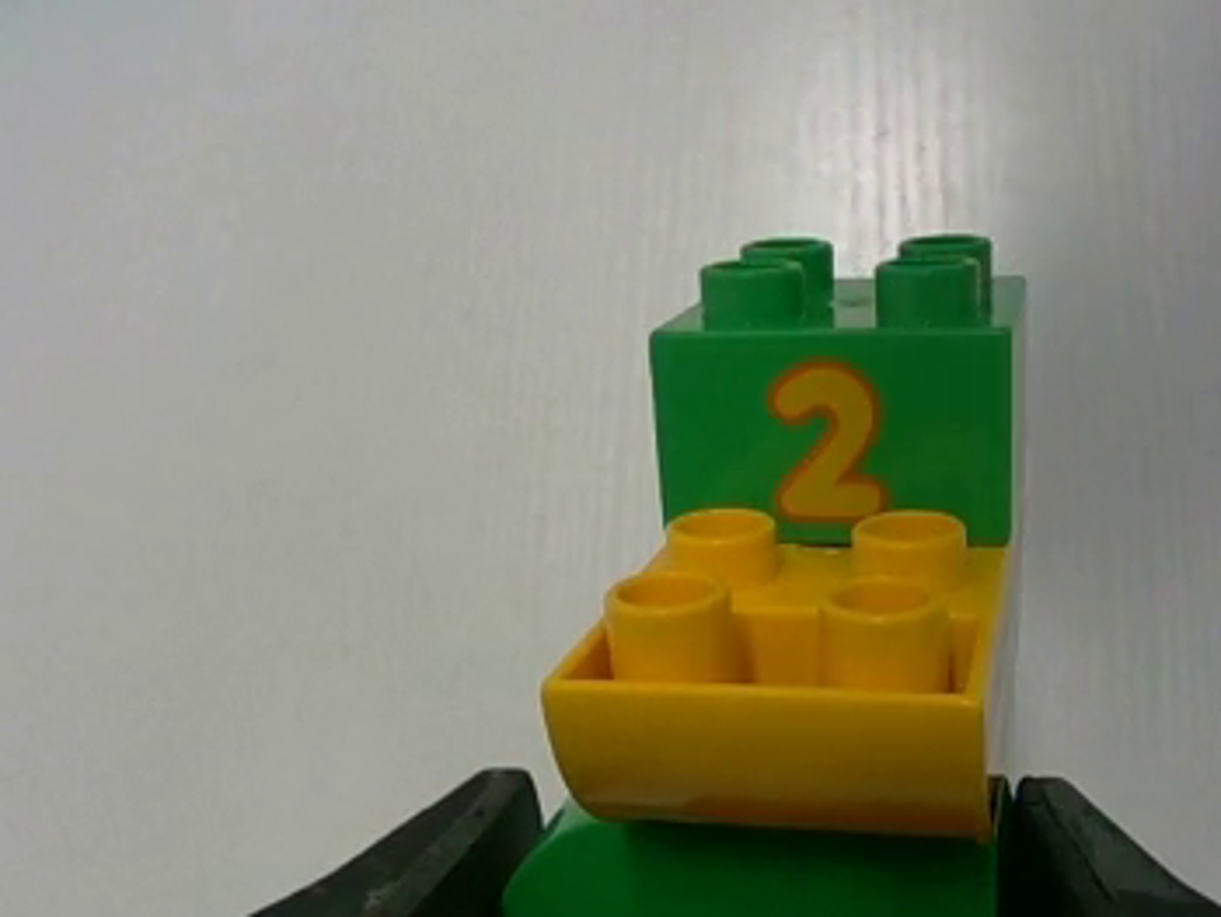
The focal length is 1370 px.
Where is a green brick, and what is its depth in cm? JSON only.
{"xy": [929, 329], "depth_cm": 11.8}
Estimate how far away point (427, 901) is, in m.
0.110
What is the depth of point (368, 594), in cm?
33.4
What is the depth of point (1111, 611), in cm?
31.7
